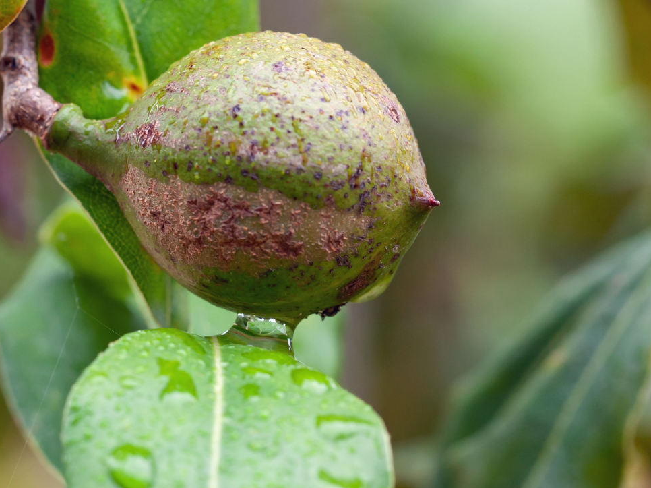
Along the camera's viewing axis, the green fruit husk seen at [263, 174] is 13.6 cm out.
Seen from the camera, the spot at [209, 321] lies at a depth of 18.4 cm.
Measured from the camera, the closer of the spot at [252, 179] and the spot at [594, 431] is the spot at [252, 179].
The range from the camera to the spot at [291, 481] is 12.5 cm.
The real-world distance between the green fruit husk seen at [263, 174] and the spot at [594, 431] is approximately 11.4 cm.
